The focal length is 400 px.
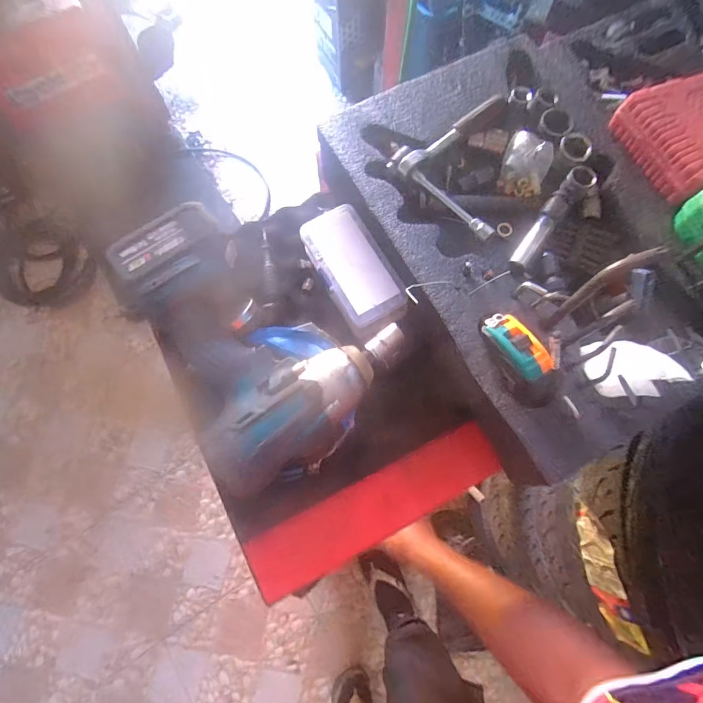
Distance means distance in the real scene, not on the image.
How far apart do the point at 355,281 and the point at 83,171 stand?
1.674 m

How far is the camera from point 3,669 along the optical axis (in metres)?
1.165

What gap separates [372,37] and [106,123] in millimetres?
1030

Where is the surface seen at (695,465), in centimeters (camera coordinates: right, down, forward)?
(35.3, 11.7, 41.2)

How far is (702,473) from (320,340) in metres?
0.409

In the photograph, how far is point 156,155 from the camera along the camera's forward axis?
158.7cm

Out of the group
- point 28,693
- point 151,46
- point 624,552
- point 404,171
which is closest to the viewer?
point 404,171

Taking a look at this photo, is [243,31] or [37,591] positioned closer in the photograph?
[37,591]

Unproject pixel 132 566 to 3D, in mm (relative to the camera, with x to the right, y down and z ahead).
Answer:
(-658, 647, 1208)

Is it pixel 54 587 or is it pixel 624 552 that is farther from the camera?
pixel 54 587

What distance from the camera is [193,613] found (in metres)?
1.188

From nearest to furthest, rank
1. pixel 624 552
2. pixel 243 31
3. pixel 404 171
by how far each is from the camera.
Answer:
pixel 404 171 → pixel 624 552 → pixel 243 31

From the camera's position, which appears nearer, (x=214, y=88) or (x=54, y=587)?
(x=54, y=587)

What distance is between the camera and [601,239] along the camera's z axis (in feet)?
1.321

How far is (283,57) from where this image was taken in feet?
5.555

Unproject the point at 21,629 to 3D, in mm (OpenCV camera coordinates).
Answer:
(-984, 828, 1196)

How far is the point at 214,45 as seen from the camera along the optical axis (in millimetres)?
1625

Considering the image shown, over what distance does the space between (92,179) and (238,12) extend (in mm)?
869

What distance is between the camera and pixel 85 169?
155.8 centimetres

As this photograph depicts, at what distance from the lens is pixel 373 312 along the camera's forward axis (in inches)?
16.07

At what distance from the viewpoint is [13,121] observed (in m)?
1.432

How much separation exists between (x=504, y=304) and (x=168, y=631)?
1.352 metres

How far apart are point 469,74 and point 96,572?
5.034ft
